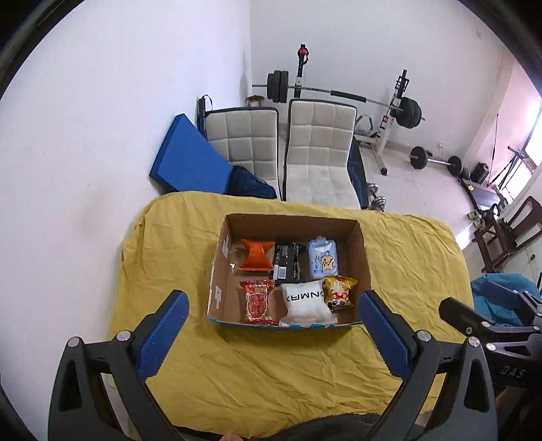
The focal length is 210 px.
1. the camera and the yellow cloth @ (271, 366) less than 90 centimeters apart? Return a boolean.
true
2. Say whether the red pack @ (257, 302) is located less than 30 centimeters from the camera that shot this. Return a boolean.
false
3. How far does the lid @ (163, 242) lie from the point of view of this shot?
not in the image
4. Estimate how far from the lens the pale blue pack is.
49.9 centimeters
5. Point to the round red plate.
round red plate not found
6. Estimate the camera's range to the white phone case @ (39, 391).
not found
